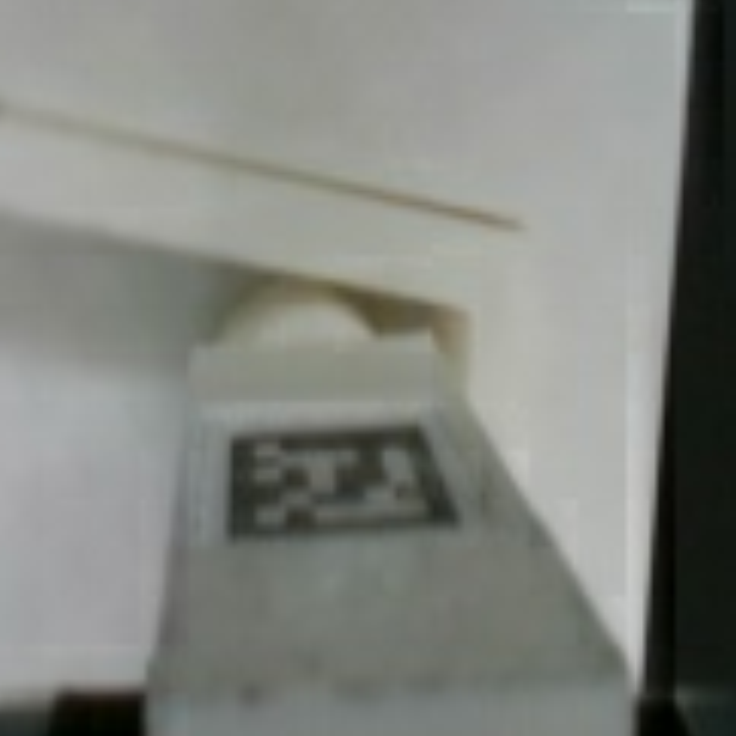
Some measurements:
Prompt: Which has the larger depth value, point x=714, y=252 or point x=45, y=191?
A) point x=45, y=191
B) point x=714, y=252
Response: B

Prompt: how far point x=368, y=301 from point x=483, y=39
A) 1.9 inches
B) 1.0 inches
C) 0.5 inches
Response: B

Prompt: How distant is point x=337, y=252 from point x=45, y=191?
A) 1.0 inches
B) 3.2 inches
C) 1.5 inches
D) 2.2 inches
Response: C

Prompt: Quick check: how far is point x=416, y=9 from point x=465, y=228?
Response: 0.7 inches

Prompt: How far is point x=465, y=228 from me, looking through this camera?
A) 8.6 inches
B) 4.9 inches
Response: B

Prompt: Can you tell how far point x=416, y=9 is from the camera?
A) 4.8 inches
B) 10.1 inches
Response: A

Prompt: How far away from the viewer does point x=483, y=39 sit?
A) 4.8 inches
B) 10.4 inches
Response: A

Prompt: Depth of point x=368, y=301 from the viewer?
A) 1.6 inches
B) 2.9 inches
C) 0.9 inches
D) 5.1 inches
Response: D

